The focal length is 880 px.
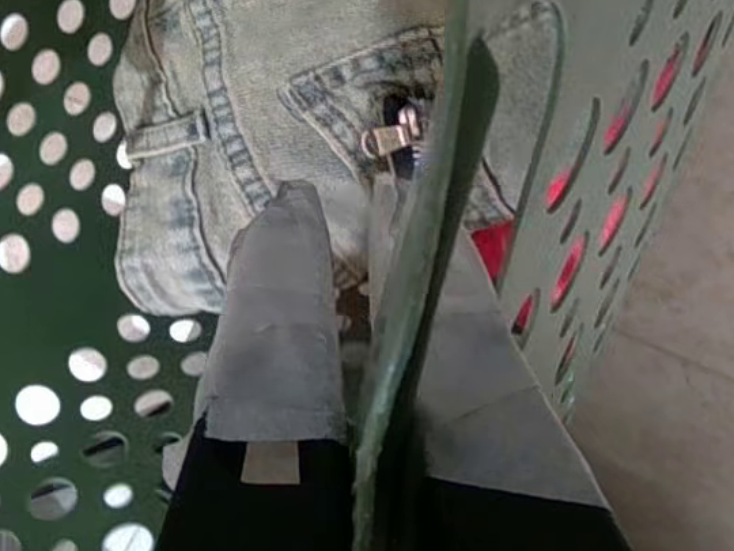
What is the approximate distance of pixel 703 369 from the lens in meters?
0.549

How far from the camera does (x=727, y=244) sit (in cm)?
51.8

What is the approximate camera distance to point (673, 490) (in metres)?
0.584

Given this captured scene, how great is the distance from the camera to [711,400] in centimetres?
55.3

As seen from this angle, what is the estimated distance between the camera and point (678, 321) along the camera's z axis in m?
0.545

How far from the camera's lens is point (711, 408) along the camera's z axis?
555 mm
